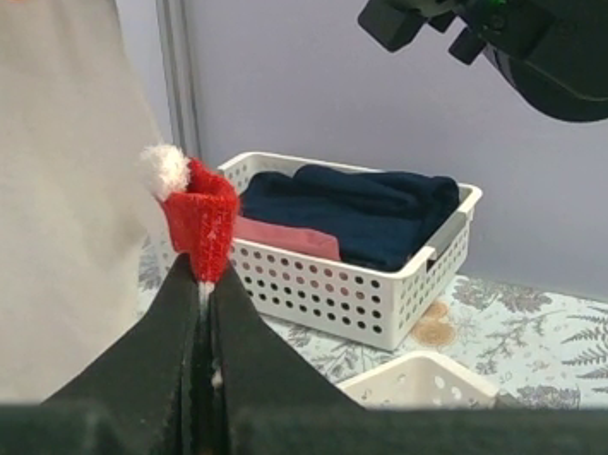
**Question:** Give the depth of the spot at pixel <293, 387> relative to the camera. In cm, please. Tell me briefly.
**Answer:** The camera is separated from the spot at pixel <293, 387> by 8.6 cm.

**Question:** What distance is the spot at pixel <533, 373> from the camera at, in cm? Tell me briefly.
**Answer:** The spot at pixel <533, 373> has a depth from the camera of 64.5 cm.

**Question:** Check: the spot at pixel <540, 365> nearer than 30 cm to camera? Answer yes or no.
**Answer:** No

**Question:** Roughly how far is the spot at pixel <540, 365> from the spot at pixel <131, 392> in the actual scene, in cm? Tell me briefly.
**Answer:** The spot at pixel <540, 365> and the spot at pixel <131, 392> are 61.9 cm apart.

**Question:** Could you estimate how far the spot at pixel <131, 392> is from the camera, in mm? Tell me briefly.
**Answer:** In this image, the depth of the spot at pixel <131, 392> is roughly 82 mm.

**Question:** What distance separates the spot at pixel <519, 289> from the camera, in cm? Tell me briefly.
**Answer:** In camera coordinates, the spot at pixel <519, 289> has a depth of 76.3 cm.

